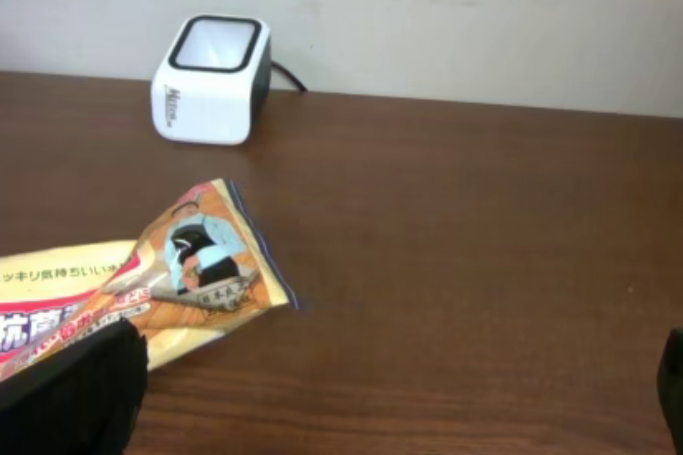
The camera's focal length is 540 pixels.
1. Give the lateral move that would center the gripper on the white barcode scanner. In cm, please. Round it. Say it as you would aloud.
Seventeen centimetres to the left
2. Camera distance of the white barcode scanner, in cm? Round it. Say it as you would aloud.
Forty-nine centimetres
